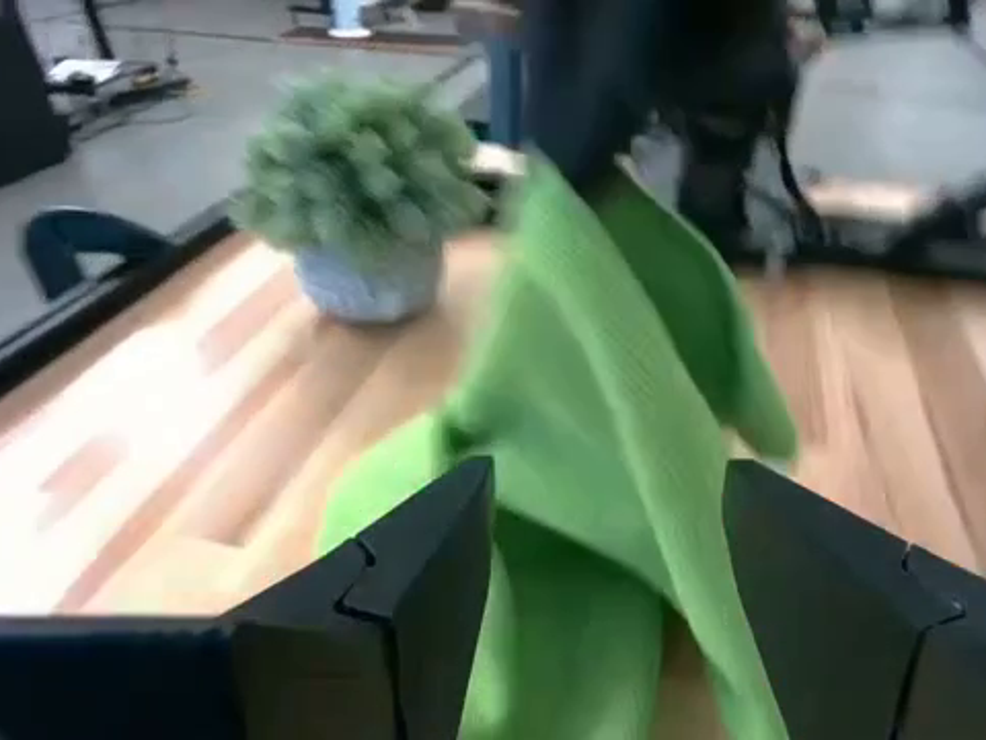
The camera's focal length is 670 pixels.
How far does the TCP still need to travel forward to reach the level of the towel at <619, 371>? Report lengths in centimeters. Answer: 4.9
